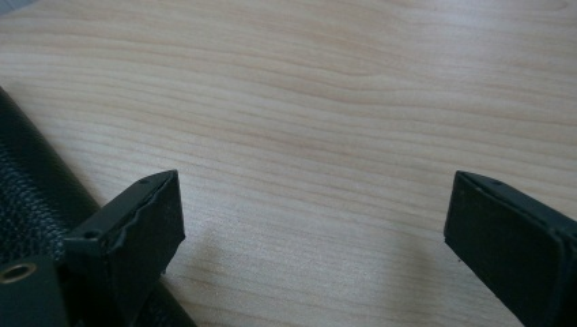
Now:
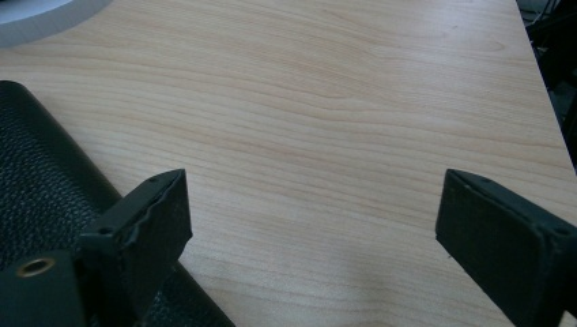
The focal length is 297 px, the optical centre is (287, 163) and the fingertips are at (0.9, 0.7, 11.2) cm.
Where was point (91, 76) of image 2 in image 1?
[68, 56]
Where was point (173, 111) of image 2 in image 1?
[164, 96]
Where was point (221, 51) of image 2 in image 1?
[220, 20]
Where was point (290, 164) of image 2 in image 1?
[307, 160]
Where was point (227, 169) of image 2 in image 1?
[230, 168]
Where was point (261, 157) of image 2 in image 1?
[271, 151]
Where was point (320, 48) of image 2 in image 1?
[339, 14]
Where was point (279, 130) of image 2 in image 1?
[292, 117]
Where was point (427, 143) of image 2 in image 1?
[476, 130]
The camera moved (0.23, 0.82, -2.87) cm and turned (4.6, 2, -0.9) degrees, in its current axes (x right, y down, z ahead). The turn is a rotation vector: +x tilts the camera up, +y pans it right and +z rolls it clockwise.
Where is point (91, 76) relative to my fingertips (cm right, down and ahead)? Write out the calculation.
Match in image 1: (68, 56)
Lens distortion: small
Without the rotation = (68, 56) rotated by (-4.6, -2, 0.9) degrees = (59, 76)
Disparity in x = 59 - 91 = -32 px
Pixels from centre = 59 - 287 = -228 px
Depth = (focal length * move right - pixels from centre * move ahead) / disparity = (297 * 0.23 - (-228) * (-2.87)) / (-32) = (68.31 - 654.36) / (-32) = -586.05 / (-32) = 18.3 cm
Right of the camera = (x - centre x) * depth / focal length = (91 - 287) * 18.3 / 297 = -12.1 cm
Down from the camera = (y - centre y) * depth / focal length = (76 - 163) * 18.3 / 297 = -5.4 cm
From the fingertips = (right, down, depth) - fingertips = (-12.1, -5.4, 18.3) - (0.9, 0.7, 11.2) = (-13.0, -6.1, 7.1) cm
Would the fingertips close on that exact spot? no
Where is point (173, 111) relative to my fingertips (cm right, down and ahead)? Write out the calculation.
Match in image 1: (164, 96)
Lens distortion: small
Without the rotation = (164, 96) rotated by (-4.6, -2, 0.9) degrees = (155, 118)
Disparity in x = 155 - 173 = -18 px
Pixels from centre = 155 - 287 = -132 px
Depth = (focal length * move right - pixels from centre * move ahead) / disparity = (297 * 0.23 - (-132) * (-2.87)) / (-18) = (68.31 - 378.84) / (-18) = -310.53 / (-18) = 17.3 cm
Right of the camera = (x - centre x) * depth / focal length = (173 - 287) * 17.3 / 297 = -6.6 cm
Down from the camera = (y - centre y) * depth / focal length = (111 - 163) * 17.3 / 297 = -3.0 cm
From the fingertips = (right, down, depth) - fingertips = (-6.6, -3.0, 17.3) - (0.9, 0.7, 11.2) = (-7.5, -3.7, 6.1) cm
Would the fingertips close on that exact spot? no
